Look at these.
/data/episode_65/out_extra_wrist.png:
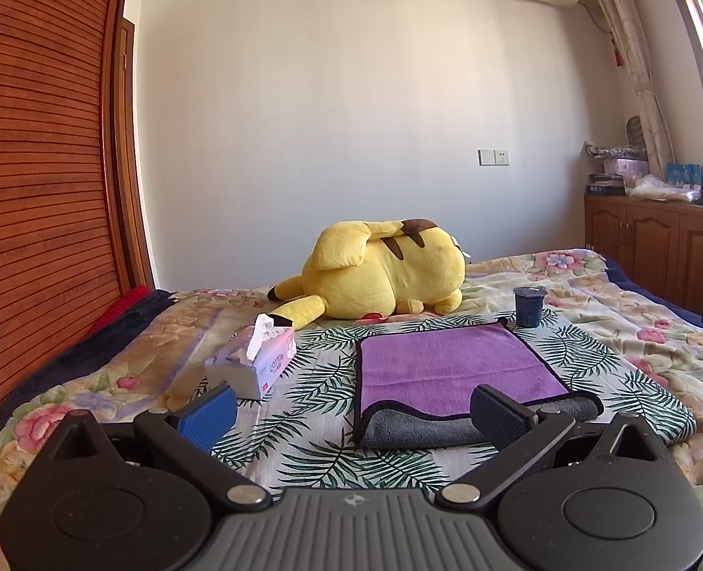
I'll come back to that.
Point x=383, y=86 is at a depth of 64 inches.
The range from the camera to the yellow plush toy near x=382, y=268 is 32 inches.
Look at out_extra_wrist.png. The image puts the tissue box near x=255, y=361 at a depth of 19 inches.
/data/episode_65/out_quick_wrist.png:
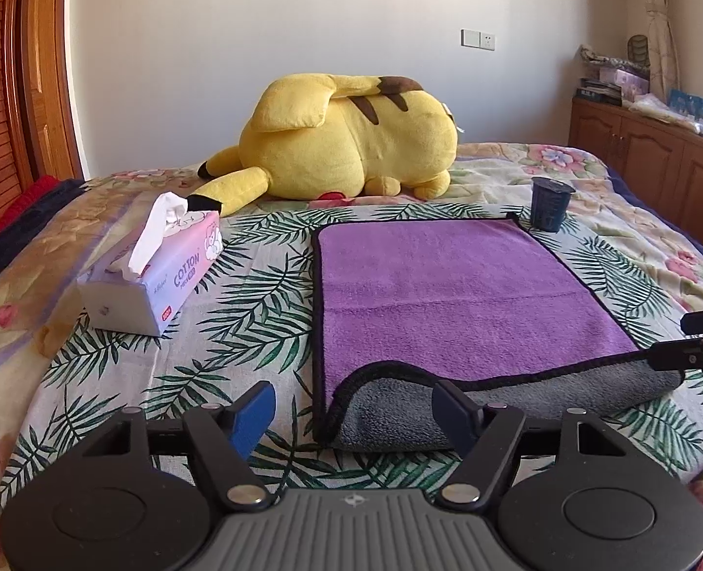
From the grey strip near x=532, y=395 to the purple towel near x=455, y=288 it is 5 inches.
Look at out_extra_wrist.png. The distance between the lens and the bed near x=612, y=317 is 26 inches.
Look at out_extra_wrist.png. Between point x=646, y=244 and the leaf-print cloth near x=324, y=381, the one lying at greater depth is point x=646, y=244.
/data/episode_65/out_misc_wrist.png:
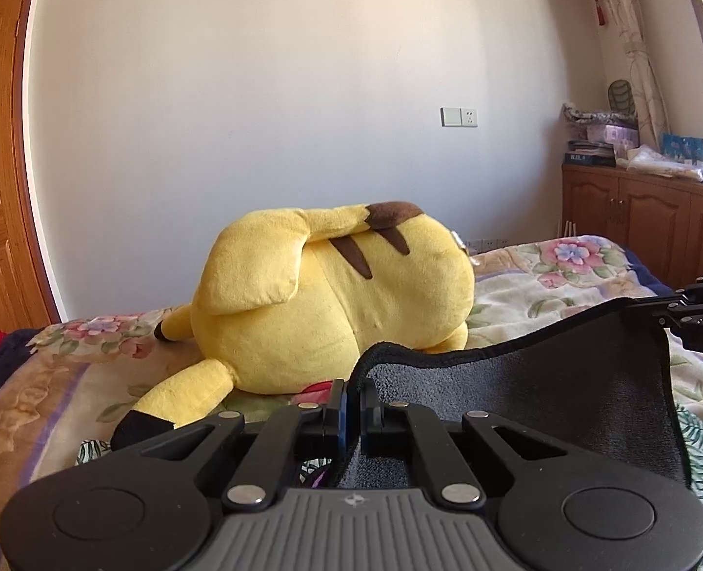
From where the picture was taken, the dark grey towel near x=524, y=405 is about 7 inches away.
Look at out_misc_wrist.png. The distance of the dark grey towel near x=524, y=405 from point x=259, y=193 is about 52 inches.
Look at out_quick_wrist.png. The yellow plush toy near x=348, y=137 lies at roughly 22 inches from the camera.
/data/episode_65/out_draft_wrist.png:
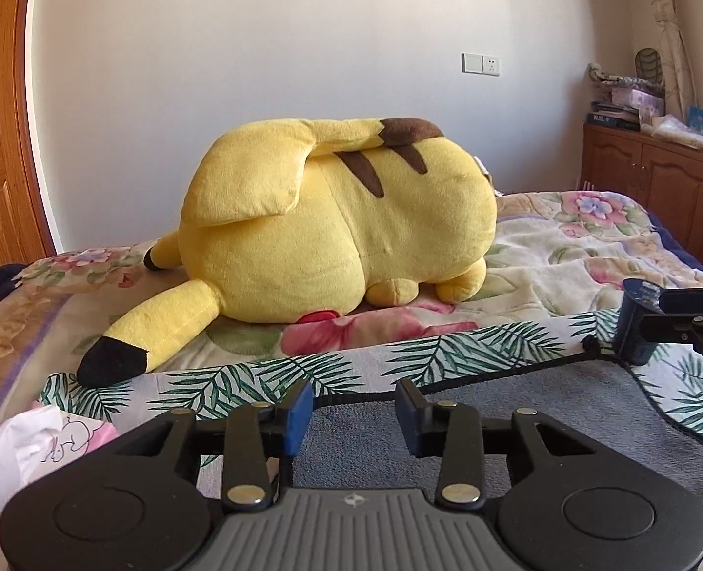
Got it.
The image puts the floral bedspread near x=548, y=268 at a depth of 19 inches.
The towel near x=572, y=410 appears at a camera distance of 9 inches.
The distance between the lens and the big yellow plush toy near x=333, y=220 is 15 inches.
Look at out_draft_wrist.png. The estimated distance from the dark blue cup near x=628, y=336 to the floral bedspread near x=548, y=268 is 9 inches.
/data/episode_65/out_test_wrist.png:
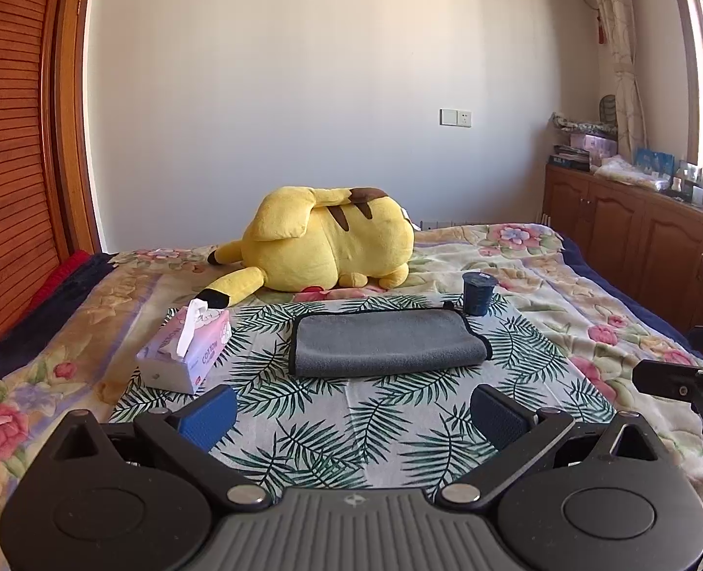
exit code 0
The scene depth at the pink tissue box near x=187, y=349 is 18 inches.
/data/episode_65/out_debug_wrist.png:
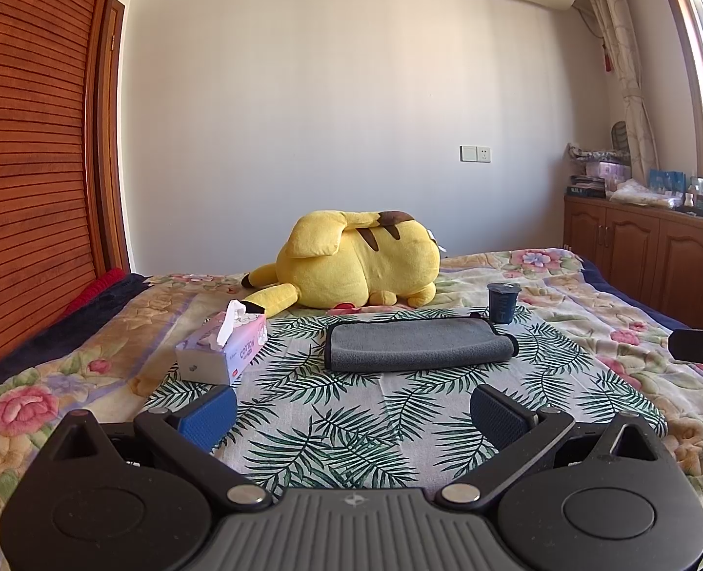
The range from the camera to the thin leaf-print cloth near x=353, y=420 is 15 inches.
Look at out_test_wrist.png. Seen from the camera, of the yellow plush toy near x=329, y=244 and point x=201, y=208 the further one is point x=201, y=208.
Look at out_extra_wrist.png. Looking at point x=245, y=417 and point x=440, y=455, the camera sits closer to point x=440, y=455.
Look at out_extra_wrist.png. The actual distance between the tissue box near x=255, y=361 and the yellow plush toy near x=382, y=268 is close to 16 inches.
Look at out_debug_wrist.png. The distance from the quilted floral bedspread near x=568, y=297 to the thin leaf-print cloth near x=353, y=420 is 28 inches.
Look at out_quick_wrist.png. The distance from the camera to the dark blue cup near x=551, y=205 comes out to 17 inches.
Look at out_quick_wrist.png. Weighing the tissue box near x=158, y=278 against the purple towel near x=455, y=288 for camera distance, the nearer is the tissue box.
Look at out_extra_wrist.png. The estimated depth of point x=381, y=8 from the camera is 59 inches.
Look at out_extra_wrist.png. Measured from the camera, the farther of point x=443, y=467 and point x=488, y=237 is point x=488, y=237.
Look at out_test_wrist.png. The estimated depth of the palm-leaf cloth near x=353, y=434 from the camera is 15 inches.
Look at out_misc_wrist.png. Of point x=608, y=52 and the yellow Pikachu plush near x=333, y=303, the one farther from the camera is point x=608, y=52.
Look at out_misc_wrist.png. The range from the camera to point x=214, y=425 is 3 inches.
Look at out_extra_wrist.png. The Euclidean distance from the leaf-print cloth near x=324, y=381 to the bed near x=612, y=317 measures 25 inches.
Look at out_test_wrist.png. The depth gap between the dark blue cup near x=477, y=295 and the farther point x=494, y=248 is 16 inches.
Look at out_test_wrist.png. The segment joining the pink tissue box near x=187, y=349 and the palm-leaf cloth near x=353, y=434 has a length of 10 inches.
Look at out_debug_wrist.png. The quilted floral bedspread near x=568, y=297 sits 32 inches from the camera.
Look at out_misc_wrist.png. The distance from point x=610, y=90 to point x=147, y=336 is 88 inches.
